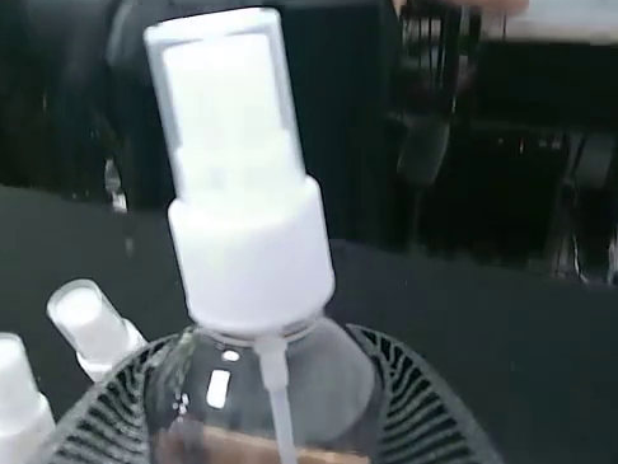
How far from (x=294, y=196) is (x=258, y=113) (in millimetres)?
15

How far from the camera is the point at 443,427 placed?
0.094 metres

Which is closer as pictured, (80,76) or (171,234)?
(171,234)

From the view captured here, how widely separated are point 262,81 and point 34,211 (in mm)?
479

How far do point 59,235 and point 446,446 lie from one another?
445 millimetres

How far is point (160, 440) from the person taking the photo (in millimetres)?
99

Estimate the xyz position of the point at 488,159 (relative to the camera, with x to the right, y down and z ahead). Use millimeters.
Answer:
(492, -198, 1592)

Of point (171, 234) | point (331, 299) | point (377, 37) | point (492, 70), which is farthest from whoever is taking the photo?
point (492, 70)

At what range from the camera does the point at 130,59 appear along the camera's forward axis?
0.602 m

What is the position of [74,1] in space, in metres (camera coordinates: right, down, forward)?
(-0.258, -0.253, 0.638)

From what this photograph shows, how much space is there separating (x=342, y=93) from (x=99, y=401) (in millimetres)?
600

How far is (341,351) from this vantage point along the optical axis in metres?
0.109

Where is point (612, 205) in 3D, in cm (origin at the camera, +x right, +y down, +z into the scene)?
(84.2, -7.4, 162.7)

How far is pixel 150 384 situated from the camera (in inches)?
4.17

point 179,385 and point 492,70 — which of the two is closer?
point 179,385

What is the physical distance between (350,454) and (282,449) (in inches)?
0.49

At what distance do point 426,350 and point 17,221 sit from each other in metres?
0.362

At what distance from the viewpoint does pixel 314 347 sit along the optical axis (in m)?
0.106

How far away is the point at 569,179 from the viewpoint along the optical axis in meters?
1.619

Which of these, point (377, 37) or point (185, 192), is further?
point (377, 37)

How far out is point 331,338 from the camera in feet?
0.357

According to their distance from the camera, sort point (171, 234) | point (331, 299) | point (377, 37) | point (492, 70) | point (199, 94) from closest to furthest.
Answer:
point (199, 94), point (331, 299), point (171, 234), point (377, 37), point (492, 70)

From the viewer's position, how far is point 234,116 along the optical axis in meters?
0.087
